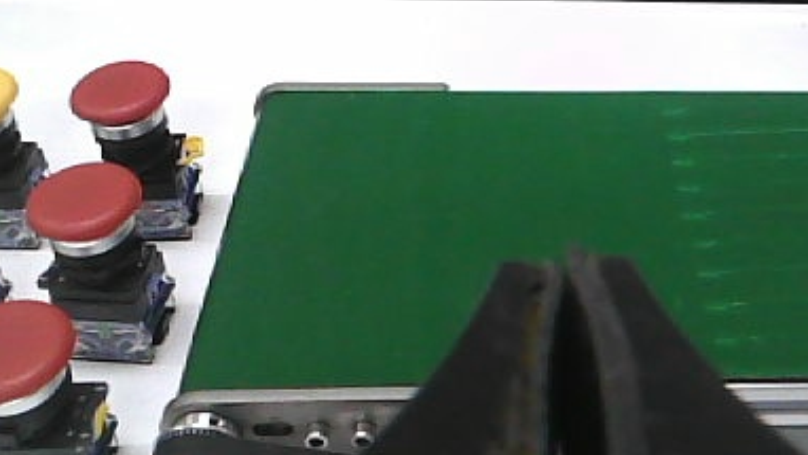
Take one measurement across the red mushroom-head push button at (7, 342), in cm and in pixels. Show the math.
Actual size ≈ 3.5 cm
Endpoints: (7, 303), (7, 413)
Size in pixels = 413 - 303 = 110 px
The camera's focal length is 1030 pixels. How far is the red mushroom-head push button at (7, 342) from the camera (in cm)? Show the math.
Distance from the camera = focal length * actual size / size in pixels = 1030 * 3.5 / 110 = 32.8 cm
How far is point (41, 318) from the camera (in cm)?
32.8
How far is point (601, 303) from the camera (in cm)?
10.4
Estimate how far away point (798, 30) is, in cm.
61.1
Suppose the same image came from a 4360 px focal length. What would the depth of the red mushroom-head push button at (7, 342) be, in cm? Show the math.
Distance from the camera = focal length * actual size / size in pixels = 4360 * 3.5 / 110 = 138.7 cm
